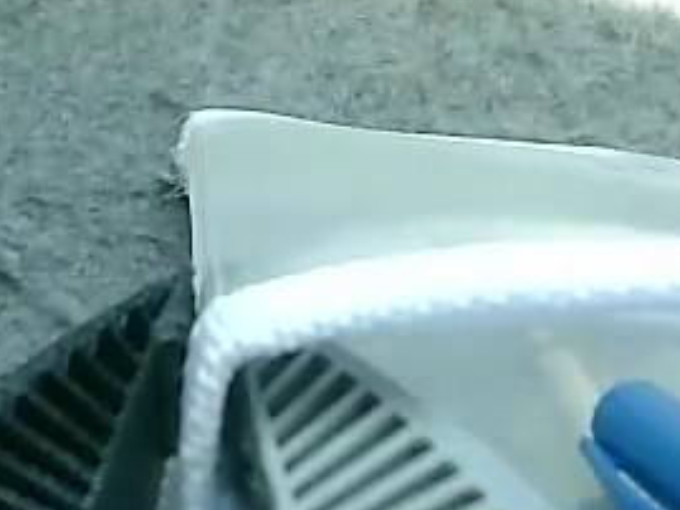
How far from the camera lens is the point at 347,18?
1.054ft

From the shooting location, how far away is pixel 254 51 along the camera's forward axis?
1.037 feet

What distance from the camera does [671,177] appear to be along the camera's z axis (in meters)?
0.318

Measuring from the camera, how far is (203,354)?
0.119 m

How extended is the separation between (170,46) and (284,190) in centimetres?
5.8

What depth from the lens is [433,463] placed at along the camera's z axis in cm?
10.4

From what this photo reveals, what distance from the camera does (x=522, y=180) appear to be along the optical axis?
0.304 metres

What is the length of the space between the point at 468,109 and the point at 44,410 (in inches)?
8.80

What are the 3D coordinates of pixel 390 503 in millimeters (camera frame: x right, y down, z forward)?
(4, 21, 100)

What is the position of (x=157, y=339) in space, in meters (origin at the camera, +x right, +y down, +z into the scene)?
(-0.020, 0.010, 0.129)

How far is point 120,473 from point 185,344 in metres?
0.025

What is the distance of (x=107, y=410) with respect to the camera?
0.391 ft

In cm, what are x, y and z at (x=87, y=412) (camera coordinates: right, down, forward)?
(-2.5, 1.6, 11.5)

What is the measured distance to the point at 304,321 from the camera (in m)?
0.115

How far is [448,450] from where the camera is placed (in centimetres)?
10.6
